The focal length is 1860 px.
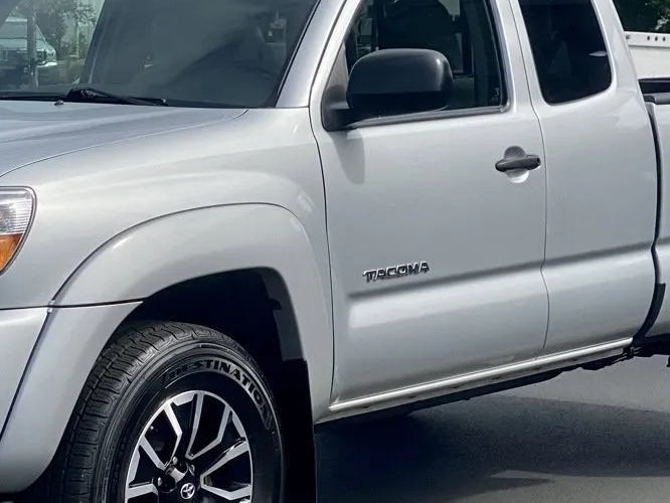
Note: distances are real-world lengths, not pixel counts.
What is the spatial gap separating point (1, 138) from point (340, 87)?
3.59 ft

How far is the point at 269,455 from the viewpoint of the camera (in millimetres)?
5122

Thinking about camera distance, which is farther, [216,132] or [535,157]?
[535,157]

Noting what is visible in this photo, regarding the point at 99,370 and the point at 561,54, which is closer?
the point at 99,370

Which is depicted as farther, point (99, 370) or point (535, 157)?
point (535, 157)

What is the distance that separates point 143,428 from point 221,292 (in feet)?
1.97

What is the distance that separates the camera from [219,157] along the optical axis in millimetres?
4965

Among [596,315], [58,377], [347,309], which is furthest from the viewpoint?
[596,315]

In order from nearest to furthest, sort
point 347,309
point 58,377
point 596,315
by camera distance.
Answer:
1. point 58,377
2. point 347,309
3. point 596,315

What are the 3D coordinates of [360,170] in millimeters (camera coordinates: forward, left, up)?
(5383, -74, 234)

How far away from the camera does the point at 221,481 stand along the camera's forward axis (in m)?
5.08

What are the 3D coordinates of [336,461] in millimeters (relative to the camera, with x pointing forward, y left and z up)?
(7541, -5, -848)

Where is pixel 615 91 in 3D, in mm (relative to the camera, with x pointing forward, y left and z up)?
(6490, -965, 554)

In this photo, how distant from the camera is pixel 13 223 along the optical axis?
4.43m

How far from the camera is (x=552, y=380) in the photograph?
9619mm

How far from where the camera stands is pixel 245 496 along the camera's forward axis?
5.08 m

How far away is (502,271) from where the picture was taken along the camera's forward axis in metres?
5.92

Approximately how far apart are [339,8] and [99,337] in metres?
1.50

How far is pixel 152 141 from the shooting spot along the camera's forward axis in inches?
192

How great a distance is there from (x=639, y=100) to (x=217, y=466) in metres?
2.37

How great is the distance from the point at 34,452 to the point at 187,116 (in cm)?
120

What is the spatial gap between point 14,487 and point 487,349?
1.90 m

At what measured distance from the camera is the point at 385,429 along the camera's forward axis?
8111mm
